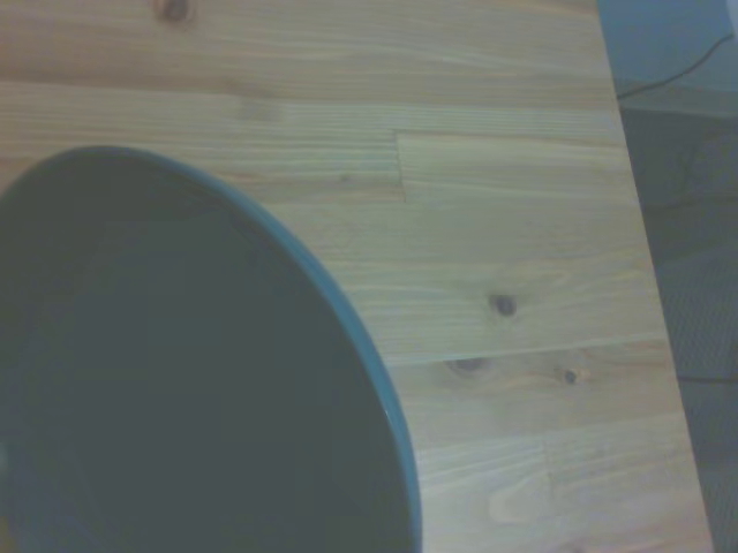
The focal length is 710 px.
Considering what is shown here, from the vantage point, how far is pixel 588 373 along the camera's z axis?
1.423 feet

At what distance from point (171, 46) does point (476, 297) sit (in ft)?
0.71

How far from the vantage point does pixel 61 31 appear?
1.155ft

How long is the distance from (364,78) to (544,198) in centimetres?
13.7

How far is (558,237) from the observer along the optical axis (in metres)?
0.45

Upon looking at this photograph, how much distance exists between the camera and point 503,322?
41.8cm

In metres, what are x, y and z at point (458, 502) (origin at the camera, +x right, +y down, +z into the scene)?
(0.048, 0.119, 0.378)

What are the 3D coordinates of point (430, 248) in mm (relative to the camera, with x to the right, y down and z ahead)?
(37, -19, 410)

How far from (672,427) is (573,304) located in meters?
0.10

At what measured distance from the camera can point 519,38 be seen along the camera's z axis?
47.8cm

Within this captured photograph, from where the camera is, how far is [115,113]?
1.159ft

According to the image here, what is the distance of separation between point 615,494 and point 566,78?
0.896 ft

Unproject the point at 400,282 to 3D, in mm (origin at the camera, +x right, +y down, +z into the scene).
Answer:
(19, 2, 396)

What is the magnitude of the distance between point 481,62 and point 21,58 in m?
0.27

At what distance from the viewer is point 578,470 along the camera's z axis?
414 millimetres

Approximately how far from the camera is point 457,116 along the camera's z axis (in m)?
0.44

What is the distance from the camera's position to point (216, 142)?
0.37 metres

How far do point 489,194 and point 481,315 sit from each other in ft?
0.26
